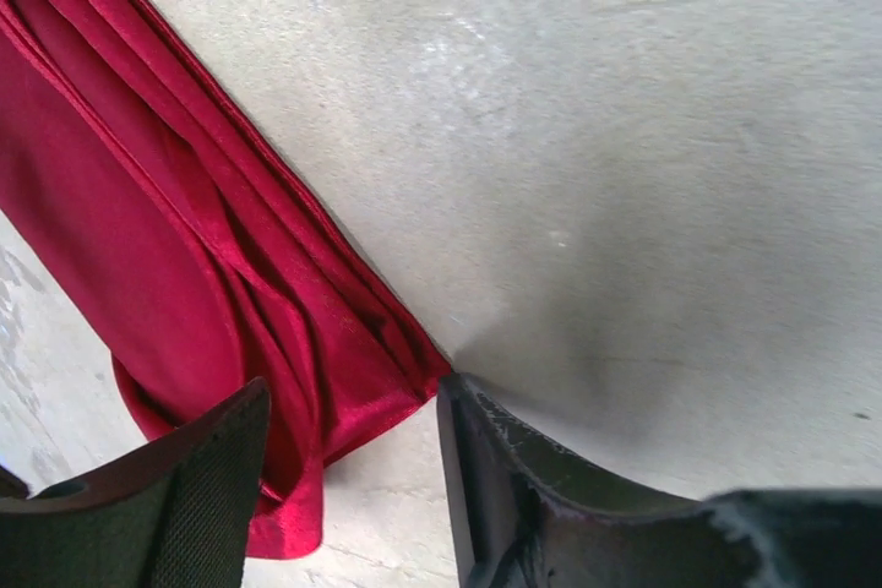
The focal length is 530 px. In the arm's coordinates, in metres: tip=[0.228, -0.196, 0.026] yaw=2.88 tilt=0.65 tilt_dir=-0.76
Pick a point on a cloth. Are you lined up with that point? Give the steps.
Cloth: pixel (189, 244)
Spot straight below the gripper: (376, 375)
Gap right in the image ≈ -0.068 m
Gap up in the image ≈ 0.026 m
Image right, in the arm's axes = (cos(yaw), sin(yaw)) = (cos(2.88), sin(2.88)) = (-0.966, 0.259)
Image up, in the arm's axes = (-sin(yaw), cos(yaw)) = (-0.259, -0.966)
Move = gap right × image right + gap up × image up = -0.068 × (-0.966, 0.259) + 0.026 × (-0.259, -0.966) = (0.059, -0.043) m
Target = tip + move = (0.228, -0.196) + (0.059, -0.043) = (0.287, -0.239) m
Distance to move = √(0.059² + (-0.043)²) = 0.073 m
Lined up (within 0.02 m)? 0.073 ≥ 0.02, so no
